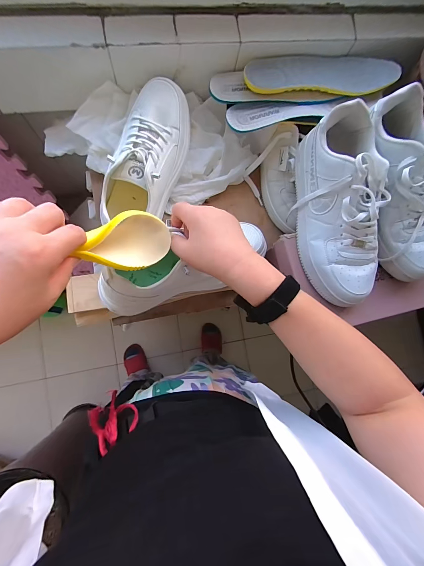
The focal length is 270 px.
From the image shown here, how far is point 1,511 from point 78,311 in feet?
0.824

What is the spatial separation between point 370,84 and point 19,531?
73.8 centimetres

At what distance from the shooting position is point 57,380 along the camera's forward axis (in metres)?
1.177

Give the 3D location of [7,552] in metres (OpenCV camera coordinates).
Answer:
(-0.178, 0.235, 0.236)

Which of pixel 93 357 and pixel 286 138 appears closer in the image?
pixel 286 138

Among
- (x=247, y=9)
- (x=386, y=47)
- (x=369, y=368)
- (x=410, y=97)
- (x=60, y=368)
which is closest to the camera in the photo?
(x=369, y=368)

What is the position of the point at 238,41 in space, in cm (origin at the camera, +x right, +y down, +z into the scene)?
(4.1, -37.5, 41.9)

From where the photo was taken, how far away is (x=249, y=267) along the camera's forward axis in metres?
0.303

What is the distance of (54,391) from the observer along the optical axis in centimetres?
116.7

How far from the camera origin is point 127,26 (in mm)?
395

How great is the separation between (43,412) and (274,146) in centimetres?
132.3

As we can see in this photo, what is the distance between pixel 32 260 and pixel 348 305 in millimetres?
408

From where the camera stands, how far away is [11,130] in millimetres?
634

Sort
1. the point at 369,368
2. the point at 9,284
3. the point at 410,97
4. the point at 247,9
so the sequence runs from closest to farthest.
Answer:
the point at 9,284 < the point at 369,368 < the point at 410,97 < the point at 247,9

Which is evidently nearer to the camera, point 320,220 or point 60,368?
point 320,220

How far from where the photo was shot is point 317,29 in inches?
17.31

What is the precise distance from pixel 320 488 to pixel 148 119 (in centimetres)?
48.8

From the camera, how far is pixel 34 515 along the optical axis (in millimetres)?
292

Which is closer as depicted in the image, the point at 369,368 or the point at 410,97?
the point at 369,368

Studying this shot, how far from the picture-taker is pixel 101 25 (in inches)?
15.29

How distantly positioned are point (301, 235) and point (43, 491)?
48.2 cm

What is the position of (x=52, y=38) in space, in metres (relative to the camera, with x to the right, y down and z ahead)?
(-0.225, -0.344, 0.381)

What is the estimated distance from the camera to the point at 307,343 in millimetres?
291
